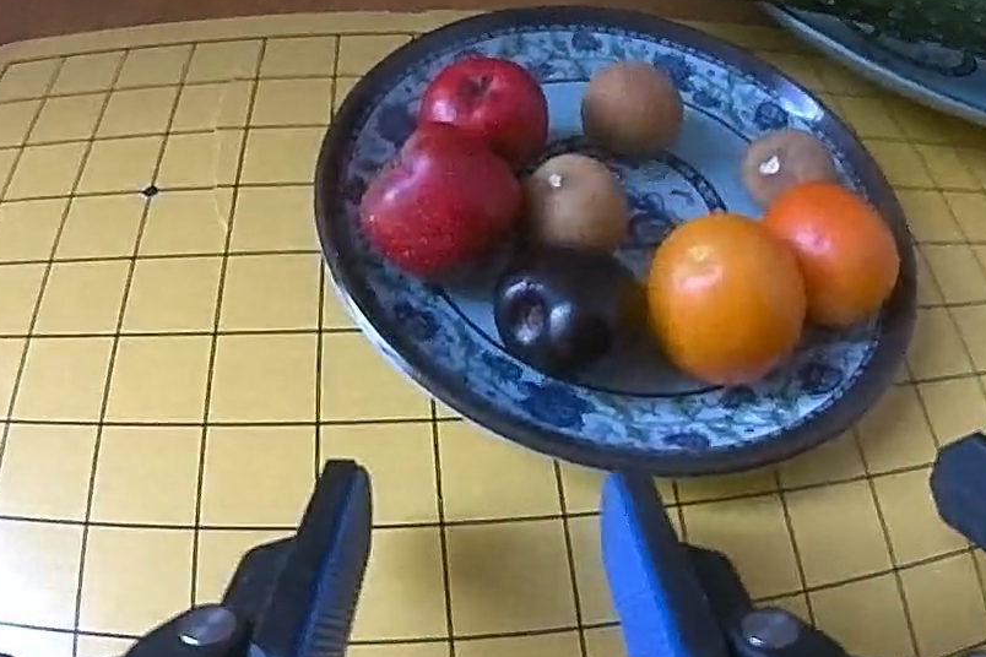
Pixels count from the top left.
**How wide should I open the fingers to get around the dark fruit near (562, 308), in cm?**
2.6

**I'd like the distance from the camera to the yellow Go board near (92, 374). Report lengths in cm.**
14.9

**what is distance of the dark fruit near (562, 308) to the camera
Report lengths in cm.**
13.6

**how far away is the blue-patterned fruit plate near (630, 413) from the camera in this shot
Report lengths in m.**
0.147

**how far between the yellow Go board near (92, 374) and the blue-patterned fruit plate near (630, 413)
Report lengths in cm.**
11.6

